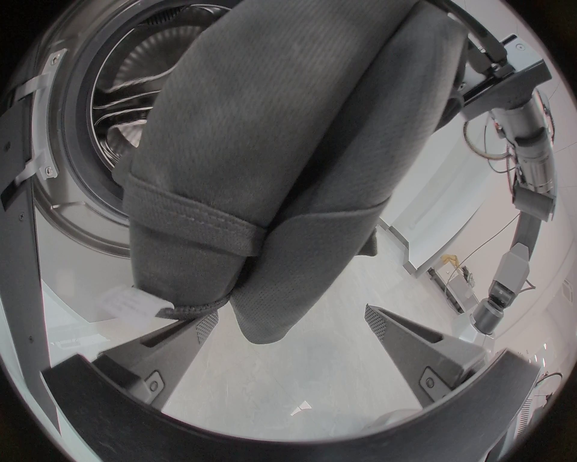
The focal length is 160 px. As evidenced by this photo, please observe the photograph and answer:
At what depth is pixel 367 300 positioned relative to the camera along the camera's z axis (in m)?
0.76

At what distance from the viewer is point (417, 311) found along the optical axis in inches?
37.15

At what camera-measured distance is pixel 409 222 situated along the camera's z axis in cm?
199.2

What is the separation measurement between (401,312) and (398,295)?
17.1 centimetres

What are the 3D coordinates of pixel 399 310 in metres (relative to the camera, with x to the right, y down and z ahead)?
(0.735, 0.532, 0.827)

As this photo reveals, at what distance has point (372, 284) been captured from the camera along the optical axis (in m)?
0.90

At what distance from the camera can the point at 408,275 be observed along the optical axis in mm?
1365

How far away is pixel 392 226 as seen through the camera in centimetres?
217.5

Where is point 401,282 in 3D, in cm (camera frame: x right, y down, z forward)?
(99.5, 45.9, 114.4)

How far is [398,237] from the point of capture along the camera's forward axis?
2.14 metres

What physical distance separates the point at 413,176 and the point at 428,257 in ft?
3.62

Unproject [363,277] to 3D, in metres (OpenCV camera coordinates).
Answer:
(0.475, 0.297, 0.909)

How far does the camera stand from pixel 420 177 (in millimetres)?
1626

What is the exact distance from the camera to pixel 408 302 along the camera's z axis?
97.0 centimetres
